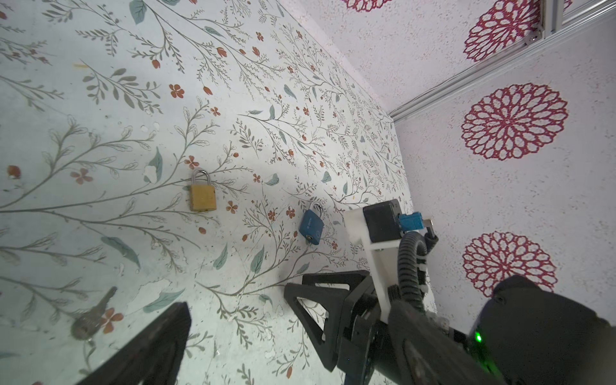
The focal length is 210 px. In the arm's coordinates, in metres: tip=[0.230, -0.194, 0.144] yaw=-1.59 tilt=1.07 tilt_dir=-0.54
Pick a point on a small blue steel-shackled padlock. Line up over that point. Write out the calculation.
Small blue steel-shackled padlock: at (311, 227)
Spot straight below the gripper: (179, 302)
Offset right in the image ≈ 0.159 m
Offset up in the image ≈ 0.085 m
Image right, in the arm's axes = (cos(yaw), sin(yaw)) = (cos(-1.59), sin(-1.59)) = (-0.019, -1.000)
Image up, in the arm's axes = (-sin(yaw), cos(yaw)) = (1.000, -0.019)
Move = offset right × image right + offset up × image up = 0.159 × (-0.019, -1.000) + 0.085 × (1.000, -0.019) = (0.082, -0.161) m
Target = tip + move = (0.230, -0.194) + (0.082, -0.161) = (0.312, -0.355) m
Distance to move = √(0.082² + (-0.161)²) = 0.181 m
Already lined up (within 0.02 m)? 0.181 ≥ 0.02, so no
